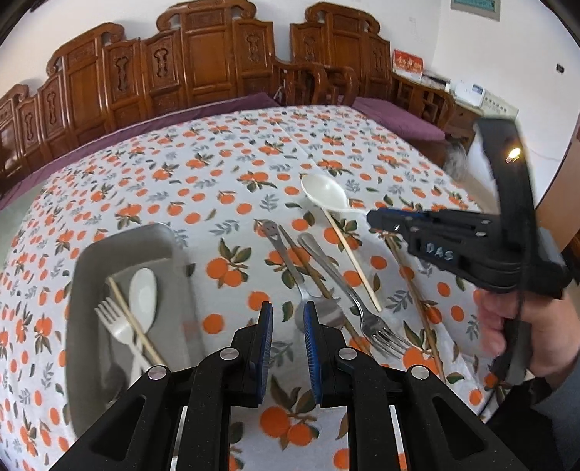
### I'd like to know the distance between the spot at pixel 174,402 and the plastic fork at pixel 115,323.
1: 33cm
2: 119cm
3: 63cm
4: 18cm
4

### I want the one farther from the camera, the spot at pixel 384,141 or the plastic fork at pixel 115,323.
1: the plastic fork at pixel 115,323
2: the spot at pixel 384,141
2

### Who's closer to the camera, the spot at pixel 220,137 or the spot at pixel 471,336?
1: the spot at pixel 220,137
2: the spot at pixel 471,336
2

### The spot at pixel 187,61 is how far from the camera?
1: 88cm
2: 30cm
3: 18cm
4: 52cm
1

